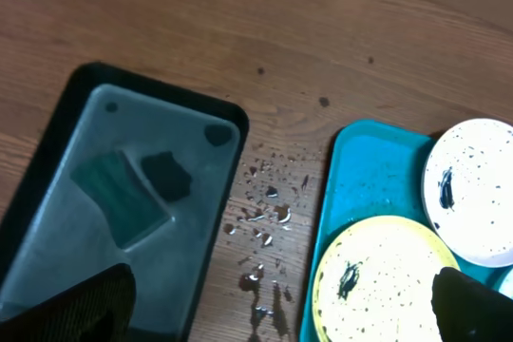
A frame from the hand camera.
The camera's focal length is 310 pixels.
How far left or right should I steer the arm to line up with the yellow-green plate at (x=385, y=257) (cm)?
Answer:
right: 12.1
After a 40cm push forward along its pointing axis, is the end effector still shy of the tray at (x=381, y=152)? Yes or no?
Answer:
No.
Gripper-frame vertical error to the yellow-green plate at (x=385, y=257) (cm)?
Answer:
down: 18.2
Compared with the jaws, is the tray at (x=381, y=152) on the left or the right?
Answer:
right
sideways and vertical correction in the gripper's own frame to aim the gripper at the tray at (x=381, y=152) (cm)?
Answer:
right: 12.6 and down: 8.1
